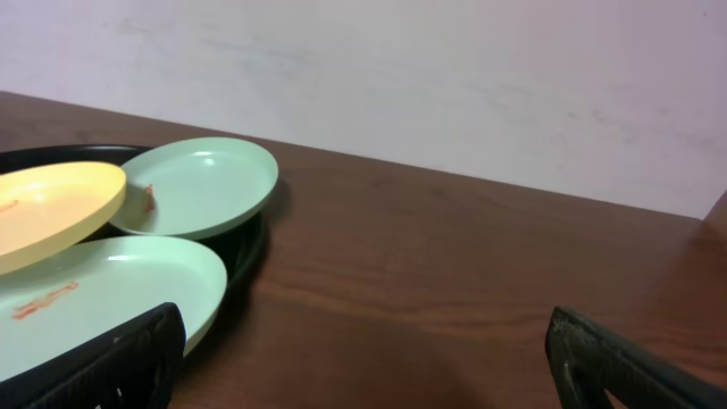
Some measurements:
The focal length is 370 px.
What is the forward (approach-axis) distance from the jaw tips to the yellow plate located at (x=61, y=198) in centimetres? 25.9 cm
Quick one: lateral offset from the jaws to the yellow plate in centimetres? left by 30.0 cm
